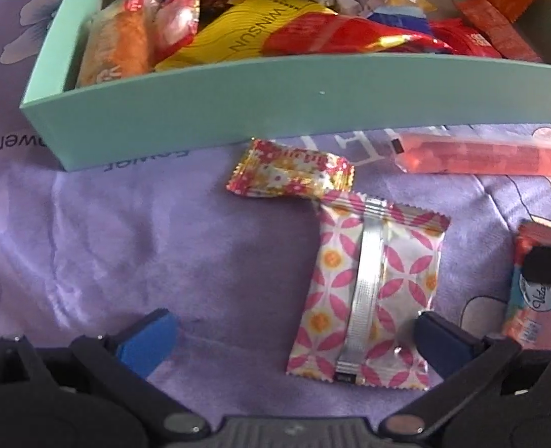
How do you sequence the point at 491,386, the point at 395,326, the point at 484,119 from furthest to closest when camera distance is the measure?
1. the point at 484,119
2. the point at 395,326
3. the point at 491,386

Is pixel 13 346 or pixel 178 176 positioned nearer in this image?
pixel 13 346

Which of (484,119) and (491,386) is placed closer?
(491,386)

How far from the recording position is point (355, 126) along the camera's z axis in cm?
20.1

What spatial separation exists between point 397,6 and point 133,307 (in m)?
0.260

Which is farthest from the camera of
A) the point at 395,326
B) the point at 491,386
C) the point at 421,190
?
the point at 421,190

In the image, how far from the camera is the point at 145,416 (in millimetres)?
62

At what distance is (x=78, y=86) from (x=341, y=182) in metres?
0.154

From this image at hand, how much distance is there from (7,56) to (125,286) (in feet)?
0.800

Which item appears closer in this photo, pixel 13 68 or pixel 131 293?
pixel 131 293

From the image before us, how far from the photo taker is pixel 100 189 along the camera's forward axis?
0.604 feet

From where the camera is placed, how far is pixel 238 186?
0.600 ft

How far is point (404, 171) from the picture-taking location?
7.46 inches

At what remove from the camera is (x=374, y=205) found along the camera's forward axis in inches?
6.48

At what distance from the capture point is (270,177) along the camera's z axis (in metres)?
0.179

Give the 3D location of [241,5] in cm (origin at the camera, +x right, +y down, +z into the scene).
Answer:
(-2.4, -14.1, 21.4)

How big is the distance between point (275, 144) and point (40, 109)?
0.120 meters

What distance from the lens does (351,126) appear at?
200 mm

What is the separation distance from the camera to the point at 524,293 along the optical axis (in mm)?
149

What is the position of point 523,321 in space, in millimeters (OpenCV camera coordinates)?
(116, 47, 146)

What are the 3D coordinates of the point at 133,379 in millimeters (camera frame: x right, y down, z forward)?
(-32, 34, 74)

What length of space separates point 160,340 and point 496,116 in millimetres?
229

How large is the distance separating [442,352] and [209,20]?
0.236m
